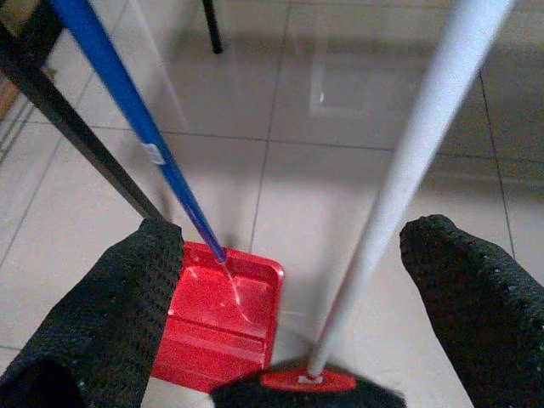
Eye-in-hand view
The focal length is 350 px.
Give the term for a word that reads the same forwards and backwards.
A palindrome
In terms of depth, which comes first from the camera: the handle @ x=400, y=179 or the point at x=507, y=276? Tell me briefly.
It looks like the point at x=507, y=276 is nearer.
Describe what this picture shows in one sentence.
A red dustpan with a blue handle and a broom with a pale handle and dark bristles are on a light tiled floor, with dark gripper fingers at the sides.
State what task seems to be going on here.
Sweeping the floor
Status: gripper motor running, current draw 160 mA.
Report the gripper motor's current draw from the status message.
The gripper motor is drawing 160 mA.
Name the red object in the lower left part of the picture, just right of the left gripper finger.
A dustpan
